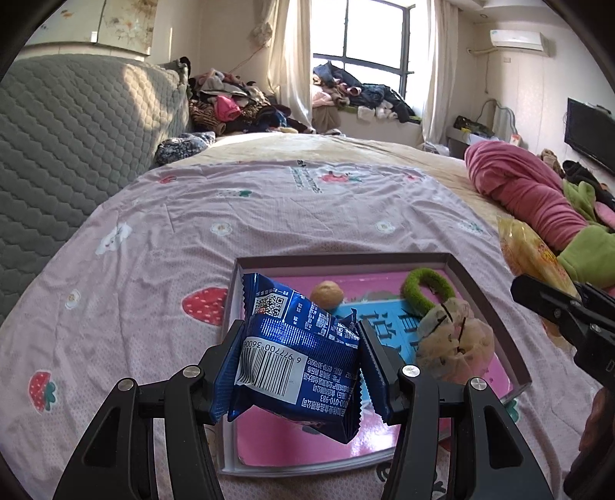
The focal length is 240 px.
What's the length of the vector from the blue snack packet at pixel (x=296, y=357) to the lilac strawberry-print sheet at pixel (x=268, y=215)?
336 millimeters

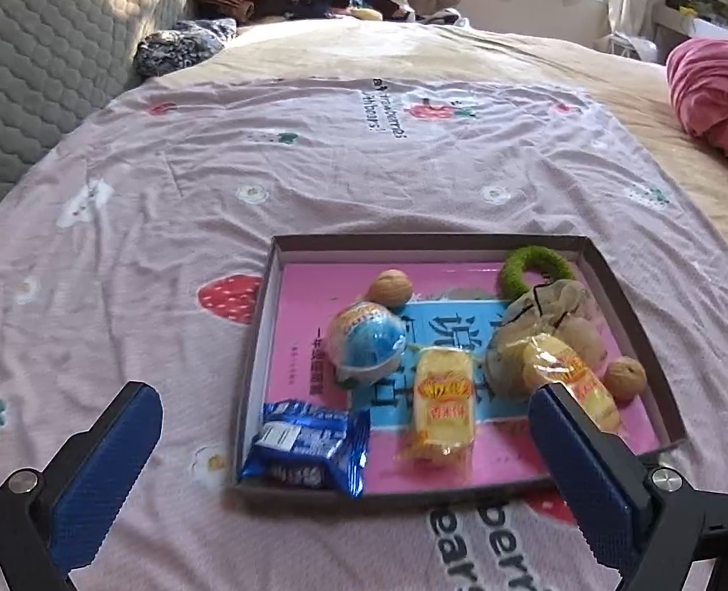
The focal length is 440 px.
What's the length of the vector from the blue-capped ball at pixel (x=367, y=344) to the shallow tray at pixel (x=262, y=312)?
99 millimeters

